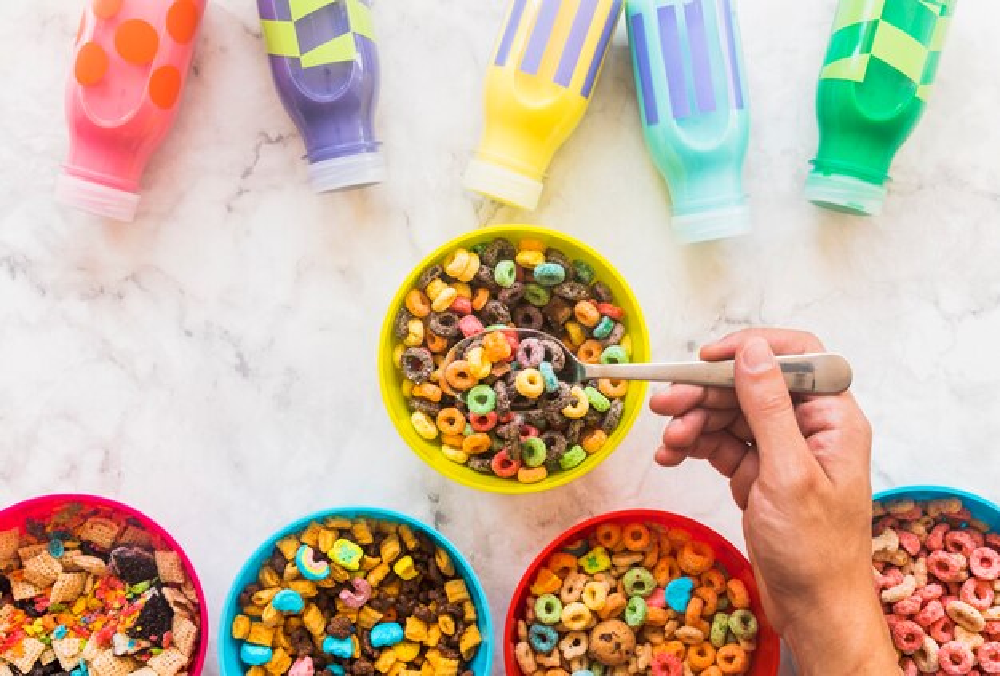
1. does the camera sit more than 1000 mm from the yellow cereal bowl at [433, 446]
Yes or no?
No
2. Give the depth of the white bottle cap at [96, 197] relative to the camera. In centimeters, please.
82 cm
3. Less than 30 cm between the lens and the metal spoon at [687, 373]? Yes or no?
No
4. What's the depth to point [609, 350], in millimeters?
804 mm
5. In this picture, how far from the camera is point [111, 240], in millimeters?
854 mm
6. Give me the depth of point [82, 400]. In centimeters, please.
85 cm
